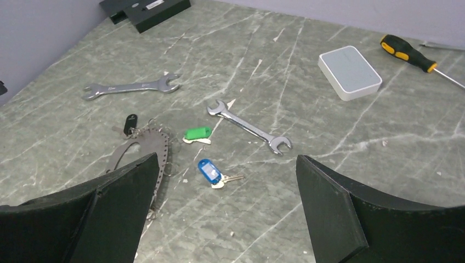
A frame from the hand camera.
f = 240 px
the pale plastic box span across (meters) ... 0.076
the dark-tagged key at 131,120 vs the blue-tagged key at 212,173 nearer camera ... blue-tagged key
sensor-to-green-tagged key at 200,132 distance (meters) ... 0.422
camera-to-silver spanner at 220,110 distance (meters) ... 0.438
